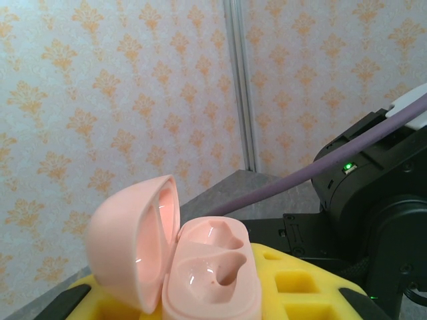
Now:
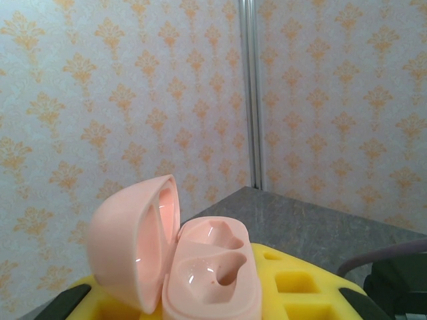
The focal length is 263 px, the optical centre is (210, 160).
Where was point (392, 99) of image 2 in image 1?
[380, 69]
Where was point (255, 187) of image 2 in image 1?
[249, 169]
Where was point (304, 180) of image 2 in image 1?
[297, 159]
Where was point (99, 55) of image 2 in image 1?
[78, 40]
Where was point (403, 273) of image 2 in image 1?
moved
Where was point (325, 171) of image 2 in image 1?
[317, 149]
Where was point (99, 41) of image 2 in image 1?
[77, 26]
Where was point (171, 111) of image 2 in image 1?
[158, 96]
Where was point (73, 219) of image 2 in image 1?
[66, 209]
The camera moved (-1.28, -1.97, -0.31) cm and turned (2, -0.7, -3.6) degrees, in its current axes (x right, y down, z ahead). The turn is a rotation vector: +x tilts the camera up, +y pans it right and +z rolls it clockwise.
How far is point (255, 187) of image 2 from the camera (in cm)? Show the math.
Same point in image 1: (249, 169)
Lens distortion: small
Without the rotation = (249, 169) rotated by (-2, 0.7, 3.6) degrees = (251, 181)
Disparity in y = 181 - 187 = -6 px, too small to triangulate
Depth ≈ 90.6 cm
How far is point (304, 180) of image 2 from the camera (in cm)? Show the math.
Same point in image 1: (297, 159)
Lens distortion: small
Without the rotation = (297, 159) rotated by (-2, 0.7, 3.6) degrees = (300, 174)
Disparity in y = 174 - 180 = -6 px, too small to triangulate
Depth ≈ 79.4 cm
